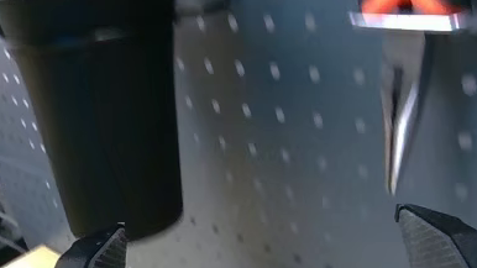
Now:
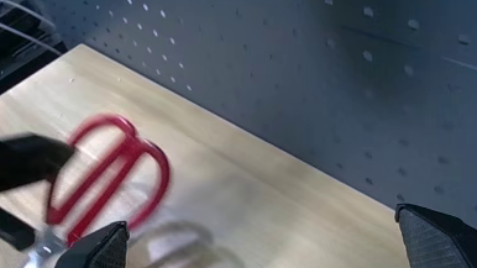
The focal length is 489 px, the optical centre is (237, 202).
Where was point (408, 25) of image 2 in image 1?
[306, 260]
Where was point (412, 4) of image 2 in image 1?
[306, 247]
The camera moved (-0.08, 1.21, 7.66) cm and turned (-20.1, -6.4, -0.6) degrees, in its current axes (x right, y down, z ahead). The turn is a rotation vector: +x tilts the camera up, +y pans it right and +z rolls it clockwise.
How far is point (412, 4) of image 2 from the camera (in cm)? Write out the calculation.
Same point in image 1: (306, 247)
Lens distortion: small
With the camera's turn undone = (306, 247) rotated by (20.1, 6.4, 0.6) degrees = (367, 72)
Shift in y = 72 − 4 = 68 px
Pixels from centre = 72 − 202 = -130 px
Depth = (focal length × move down − pixels from centre × move ahead) / shift = (489 × 1.21 − (-130) × 7.66) / 68 = (591.69 − (-995.8)) / 68 = 1587.49 / 68 = 23.3 cm
